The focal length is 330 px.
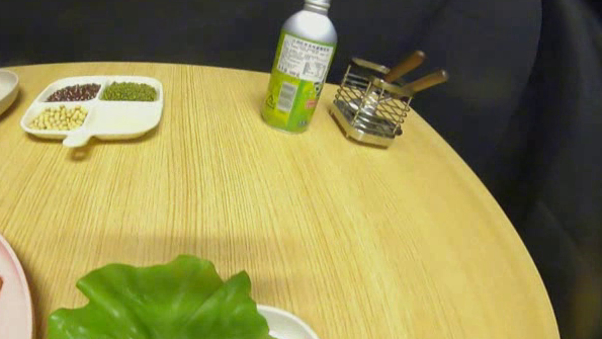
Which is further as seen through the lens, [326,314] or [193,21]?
[193,21]

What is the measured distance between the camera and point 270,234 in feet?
0.865

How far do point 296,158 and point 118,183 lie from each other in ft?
0.641

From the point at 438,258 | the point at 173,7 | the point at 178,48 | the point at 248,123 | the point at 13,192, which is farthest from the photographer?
the point at 178,48

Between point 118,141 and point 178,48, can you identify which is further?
point 178,48

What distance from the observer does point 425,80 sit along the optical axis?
406mm

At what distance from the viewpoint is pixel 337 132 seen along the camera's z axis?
471 millimetres

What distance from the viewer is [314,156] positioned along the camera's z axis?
1.289 feet

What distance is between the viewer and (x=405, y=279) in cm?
26.9

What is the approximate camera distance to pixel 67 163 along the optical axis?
25.9cm

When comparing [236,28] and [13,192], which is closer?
[13,192]

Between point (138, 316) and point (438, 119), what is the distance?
906 millimetres

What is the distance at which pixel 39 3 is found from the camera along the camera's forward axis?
1.442 feet

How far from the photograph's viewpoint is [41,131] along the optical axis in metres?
0.267

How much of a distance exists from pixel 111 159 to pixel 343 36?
0.579 meters

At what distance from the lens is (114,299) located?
12.9 centimetres

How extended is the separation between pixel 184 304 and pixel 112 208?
0.446 ft

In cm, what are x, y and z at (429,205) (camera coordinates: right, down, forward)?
(16.1, 4.2, 38.6)

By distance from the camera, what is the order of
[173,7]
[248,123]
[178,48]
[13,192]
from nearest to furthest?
[13,192] < [248,123] < [173,7] < [178,48]

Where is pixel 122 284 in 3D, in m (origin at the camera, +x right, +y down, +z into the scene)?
(-0.087, 0.066, 0.139)

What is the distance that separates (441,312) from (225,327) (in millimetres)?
206

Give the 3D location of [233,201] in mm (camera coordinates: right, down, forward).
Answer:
(-59, 32, 283)

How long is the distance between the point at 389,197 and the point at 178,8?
1.741ft
